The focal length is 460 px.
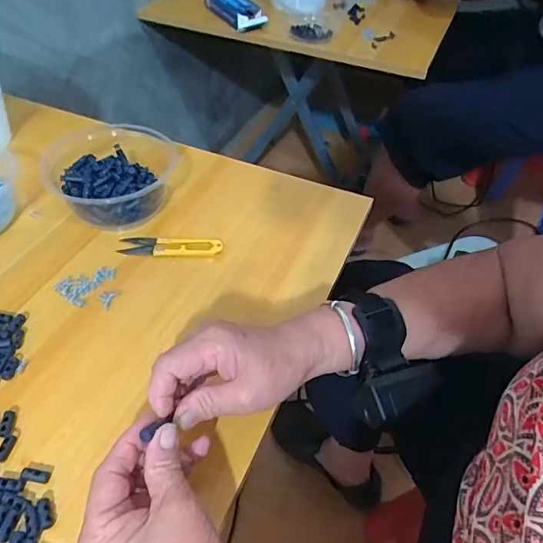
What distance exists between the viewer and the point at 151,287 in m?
0.432

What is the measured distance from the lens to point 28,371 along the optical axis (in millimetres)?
367

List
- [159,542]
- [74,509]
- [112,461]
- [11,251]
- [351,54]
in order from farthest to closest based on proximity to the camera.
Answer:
1. [351,54]
2. [11,251]
3. [74,509]
4. [112,461]
5. [159,542]

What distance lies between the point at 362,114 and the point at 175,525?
107.4cm

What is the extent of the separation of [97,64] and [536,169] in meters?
0.922

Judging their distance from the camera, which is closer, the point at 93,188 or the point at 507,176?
the point at 93,188

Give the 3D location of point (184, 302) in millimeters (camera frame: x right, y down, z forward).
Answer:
(-80, 29, 425)

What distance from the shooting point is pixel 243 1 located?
29.53 inches

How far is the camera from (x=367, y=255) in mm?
1026

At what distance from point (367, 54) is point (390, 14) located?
0.125 metres

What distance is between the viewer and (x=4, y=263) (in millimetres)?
442

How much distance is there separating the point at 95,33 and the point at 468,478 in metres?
0.845

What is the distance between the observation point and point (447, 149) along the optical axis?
2.453 ft

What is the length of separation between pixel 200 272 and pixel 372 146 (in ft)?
3.122

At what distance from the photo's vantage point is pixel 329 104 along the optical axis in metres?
1.108

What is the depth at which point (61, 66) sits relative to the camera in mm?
758

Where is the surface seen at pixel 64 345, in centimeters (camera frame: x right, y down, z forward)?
(-17.2, 6.2, 38.7)

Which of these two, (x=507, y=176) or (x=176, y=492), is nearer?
(x=176, y=492)

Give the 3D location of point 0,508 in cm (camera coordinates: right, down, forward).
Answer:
(-17.3, 15.2, 29.6)

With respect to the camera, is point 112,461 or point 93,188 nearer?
point 112,461

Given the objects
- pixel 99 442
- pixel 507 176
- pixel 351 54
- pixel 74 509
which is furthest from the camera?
pixel 507 176

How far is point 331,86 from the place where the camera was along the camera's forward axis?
3.399ft

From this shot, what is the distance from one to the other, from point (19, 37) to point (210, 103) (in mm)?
499
